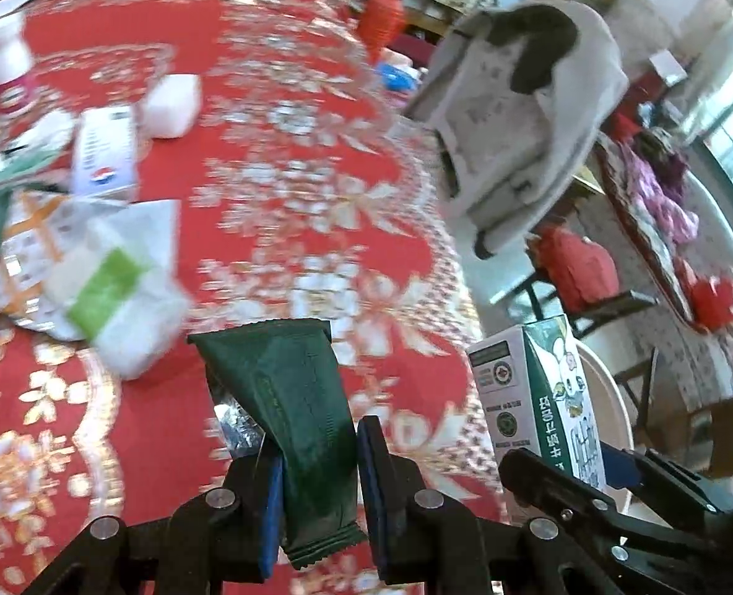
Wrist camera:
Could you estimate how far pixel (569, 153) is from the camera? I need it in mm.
597 mm or so.

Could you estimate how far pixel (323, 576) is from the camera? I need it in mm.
162 mm or so.

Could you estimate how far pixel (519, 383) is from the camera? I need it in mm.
140 mm or so.

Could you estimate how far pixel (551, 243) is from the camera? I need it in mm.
1260 mm or so.

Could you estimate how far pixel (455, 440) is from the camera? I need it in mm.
235 mm or so.

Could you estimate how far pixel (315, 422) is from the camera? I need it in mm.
104 mm or so.

